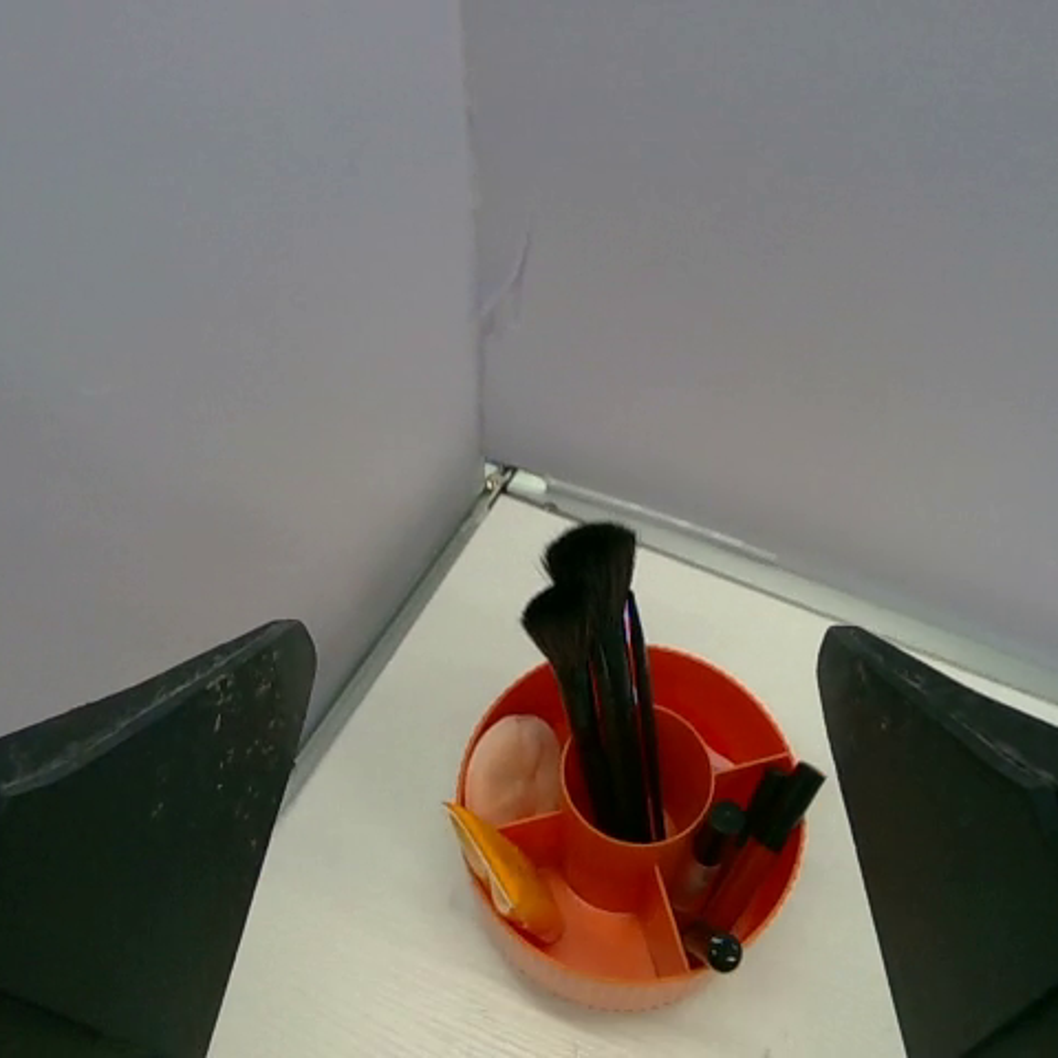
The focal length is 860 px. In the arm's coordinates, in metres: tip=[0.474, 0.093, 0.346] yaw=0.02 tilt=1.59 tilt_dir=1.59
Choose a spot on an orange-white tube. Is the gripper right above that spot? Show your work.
Orange-white tube: at (499, 865)
Going straight down, the gripper lands at: (532, 1035)
Error right in the image ≈ -0.017 m
Error up in the image ≈ 0.038 m
Image right, in the arm's axes = (cos(yaw), sin(yaw)) = (cos(0.02), sin(0.02)) = (1.000, 0.020)
Image up, in the arm's axes = (-sin(yaw), cos(yaw)) = (-0.020, 1.000)
Move = error right × image right + error up × image up = -0.017 × (1.000, 0.020) + 0.038 × (-0.020, 1.000) = (-0.018, 0.038) m
Target = tip + move = (0.474, 0.093) + (-0.018, 0.038) = (0.456, 0.131) m
Length of the move = √((-0.018)² + 0.038²) = 0.042 m
Lined up (within 0.02 m)? 0.042 ≥ 0.02, so no
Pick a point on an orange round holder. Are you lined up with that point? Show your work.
Orange round holder: at (618, 970)
Going straight down, the gripper lands at: (532, 1035)
Error right in the image ≈ 0.035 m
Error up in the image ≈ 0.015 m
Image right, in the arm's axes = (cos(yaw), sin(yaw)) = (cos(0.02), sin(0.02)) = (1.000, 0.020)
Image up, in the arm's axes = (-sin(yaw), cos(yaw)) = (-0.020, 1.000)
Move = error right × image right + error up × image up = 0.035 × (1.000, 0.020) + 0.015 × (-0.020, 1.000) = (0.035, 0.016) m
Target = tip + move = (0.474, 0.093) + (0.035, 0.016) = (0.509, 0.109) m
Length of the move = √(0.035² + 0.016²) = 0.038 m
Lined up (within 0.02 m)? 0.038 ≥ 0.02, so no
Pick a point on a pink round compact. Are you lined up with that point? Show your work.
Pink round compact: at (512, 765)
Going straight down, the gripper lands at: (532, 1035)
Error right in the image ≈ -0.015 m
Error up in the image ≈ 0.088 m
Image right, in the arm's axes = (cos(yaw), sin(yaw)) = (cos(0.02), sin(0.02)) = (1.000, 0.020)
Image up, in the arm's axes = (-sin(yaw), cos(yaw)) = (-0.020, 1.000)
Move = error right × image right + error up × image up = -0.015 × (1.000, 0.020) + 0.088 × (-0.020, 1.000) = (-0.017, 0.088) m
Target = tip + move = (0.474, 0.093) + (-0.017, 0.088) = (0.457, 0.181) m
Length of the move = √((-0.017)² + 0.088²) = 0.090 m
Lined up (within 0.02 m)? 0.090 ≥ 0.02, so no
